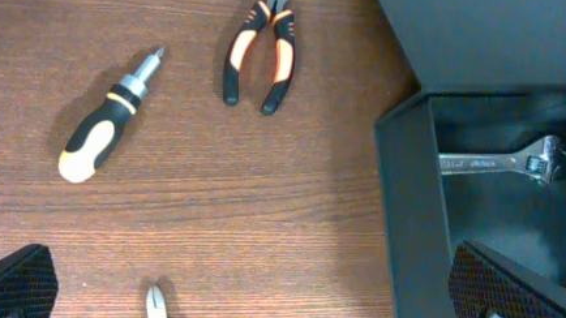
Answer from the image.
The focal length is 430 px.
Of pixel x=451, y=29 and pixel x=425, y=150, pixel x=451, y=29 is lower.
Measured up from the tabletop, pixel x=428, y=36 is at 2.4 inches.
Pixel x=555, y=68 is 2.9 inches above the tabletop.
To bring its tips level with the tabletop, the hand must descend 8.9 inches.
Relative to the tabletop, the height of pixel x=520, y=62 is 2.8 inches.
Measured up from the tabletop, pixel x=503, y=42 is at 2.4 inches.
